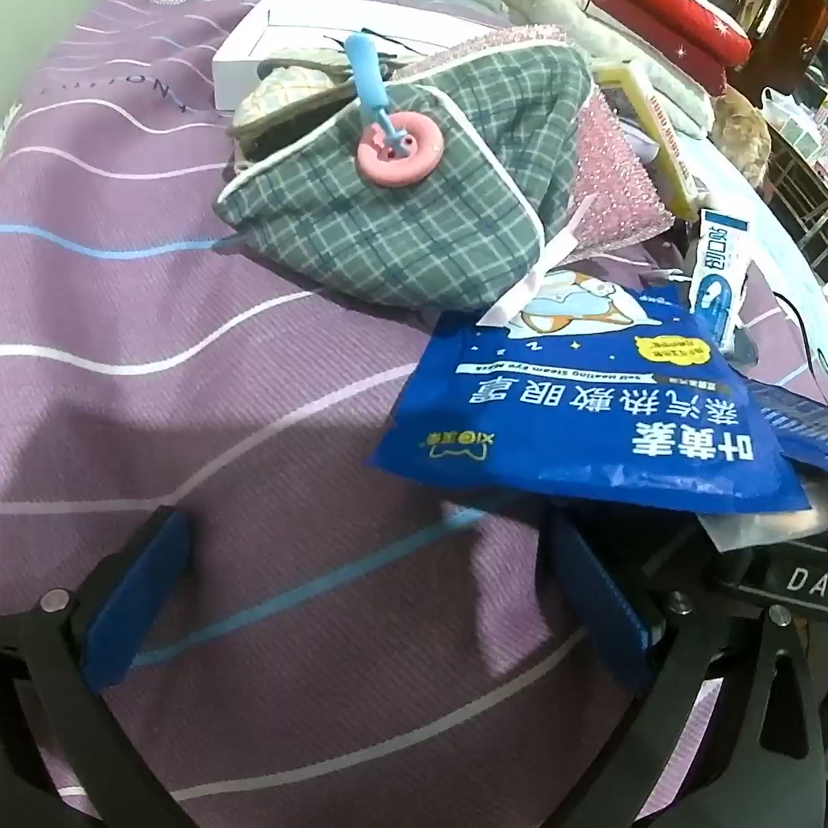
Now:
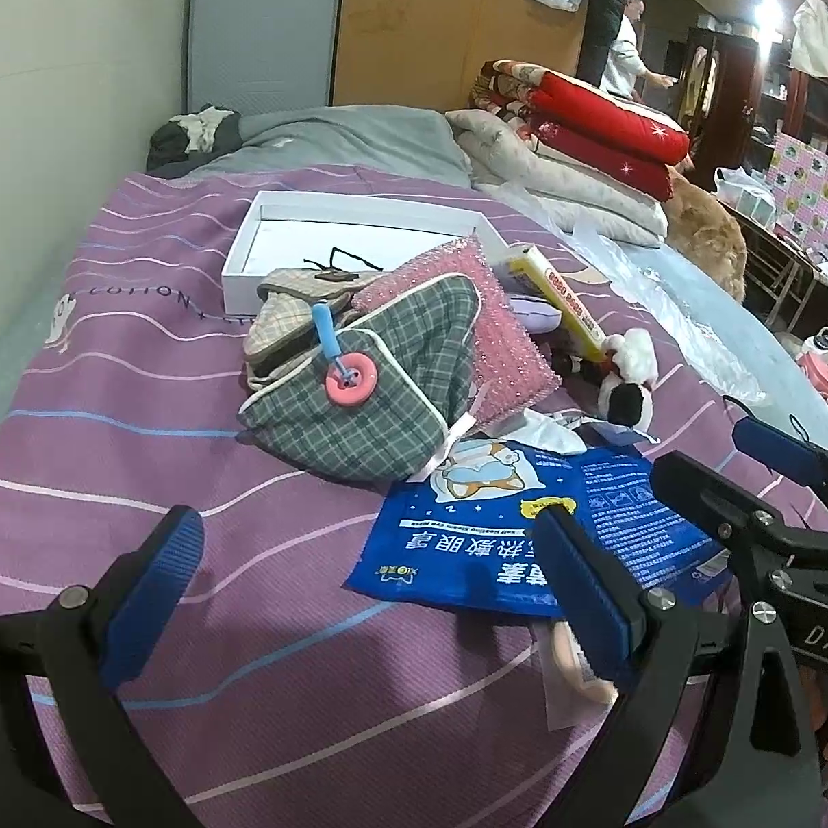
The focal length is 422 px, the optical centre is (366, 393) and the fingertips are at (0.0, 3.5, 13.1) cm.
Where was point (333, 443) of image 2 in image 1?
[363, 245]
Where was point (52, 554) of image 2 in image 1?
out of view
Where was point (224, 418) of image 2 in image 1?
[200, 221]
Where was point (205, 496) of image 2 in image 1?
[162, 338]
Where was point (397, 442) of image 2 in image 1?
[471, 248]
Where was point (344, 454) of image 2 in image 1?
[380, 261]
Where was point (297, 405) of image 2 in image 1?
[308, 186]
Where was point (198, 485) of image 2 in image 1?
[153, 323]
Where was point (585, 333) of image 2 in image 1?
[678, 180]
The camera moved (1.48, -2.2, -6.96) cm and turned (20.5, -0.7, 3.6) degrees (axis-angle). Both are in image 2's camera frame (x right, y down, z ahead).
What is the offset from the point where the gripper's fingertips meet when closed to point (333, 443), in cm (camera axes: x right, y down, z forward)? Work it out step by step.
Match in image 1: (363, 245)
Lens distortion: too large to triangulate
Estimated depth: about 19.1 cm
Right of the camera = (x - centre x) * depth / focal length = (333 - 366) * 19.1 / 422 = -1.5 cm
Down from the camera = (y - centre y) * depth / focal length = (443 - 393) * 19.1 / 422 = 2.3 cm
Offset = (right, down, depth) - fingertips = (-1.5, 2.3, 19.1) - (0.0, 3.5, 13.1) = (-1.5, -1.2, 6.0) cm
Between the fingers? no
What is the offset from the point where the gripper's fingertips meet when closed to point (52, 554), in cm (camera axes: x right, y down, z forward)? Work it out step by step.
Match in image 1: out of view, so can't triangulate
Estimated depth: about 12.2 cm
Right of the camera: about -12.3 cm
Down from the camera: about 6.3 cm
Offset = (right, down, depth) - fingertips = (-12.3, 6.3, 12.2) - (0.0, 3.5, 13.1) = (-12.3, 2.8, -0.9) cm
Between the fingers? no
